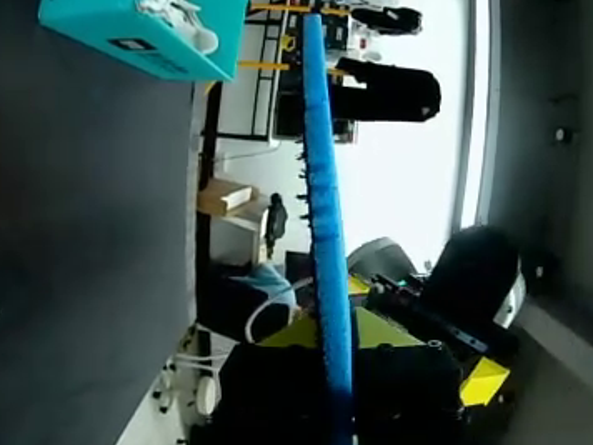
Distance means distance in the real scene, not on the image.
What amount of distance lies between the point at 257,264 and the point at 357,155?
1356 mm

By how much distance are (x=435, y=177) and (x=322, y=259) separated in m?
3.454

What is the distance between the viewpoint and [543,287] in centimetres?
269.7

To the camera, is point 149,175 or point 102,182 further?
point 149,175

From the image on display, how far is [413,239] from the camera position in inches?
131.93

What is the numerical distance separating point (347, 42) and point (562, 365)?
11.189 ft

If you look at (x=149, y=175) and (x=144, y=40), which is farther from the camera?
(x=149, y=175)

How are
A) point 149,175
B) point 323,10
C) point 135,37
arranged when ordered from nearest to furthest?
point 135,37 < point 149,175 < point 323,10

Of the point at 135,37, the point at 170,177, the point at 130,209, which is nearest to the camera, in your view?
the point at 135,37

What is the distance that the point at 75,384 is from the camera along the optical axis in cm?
42.5

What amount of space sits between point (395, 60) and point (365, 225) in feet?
5.353

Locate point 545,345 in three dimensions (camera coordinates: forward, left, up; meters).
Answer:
(2.158, -1.901, -1.065)

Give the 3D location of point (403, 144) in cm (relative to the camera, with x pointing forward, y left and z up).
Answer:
(316.7, -101.5, 73.5)

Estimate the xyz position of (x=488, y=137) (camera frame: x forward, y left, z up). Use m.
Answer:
(2.791, -1.744, 0.745)

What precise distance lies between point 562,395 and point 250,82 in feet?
13.506

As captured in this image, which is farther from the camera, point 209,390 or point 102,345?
point 209,390

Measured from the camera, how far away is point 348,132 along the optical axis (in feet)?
9.311

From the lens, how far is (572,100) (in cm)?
235.4

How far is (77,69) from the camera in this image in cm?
37.5

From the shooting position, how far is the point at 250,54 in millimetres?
3089

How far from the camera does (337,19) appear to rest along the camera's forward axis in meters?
2.473

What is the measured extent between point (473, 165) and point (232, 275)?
7.534 feet

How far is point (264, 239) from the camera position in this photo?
281.8cm
